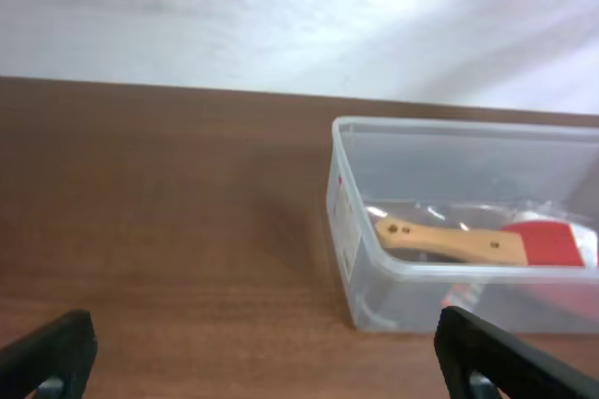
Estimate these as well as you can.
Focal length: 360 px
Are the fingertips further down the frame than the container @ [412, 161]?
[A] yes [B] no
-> [A]
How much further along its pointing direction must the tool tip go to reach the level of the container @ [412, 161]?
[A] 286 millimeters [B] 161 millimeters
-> [A]
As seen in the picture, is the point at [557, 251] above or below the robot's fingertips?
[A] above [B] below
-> [A]
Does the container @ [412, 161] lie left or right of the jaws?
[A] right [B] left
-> [A]
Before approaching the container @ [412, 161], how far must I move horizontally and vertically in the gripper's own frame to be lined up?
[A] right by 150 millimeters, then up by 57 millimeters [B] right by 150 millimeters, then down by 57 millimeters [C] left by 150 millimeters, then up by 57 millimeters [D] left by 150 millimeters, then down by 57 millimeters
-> [B]
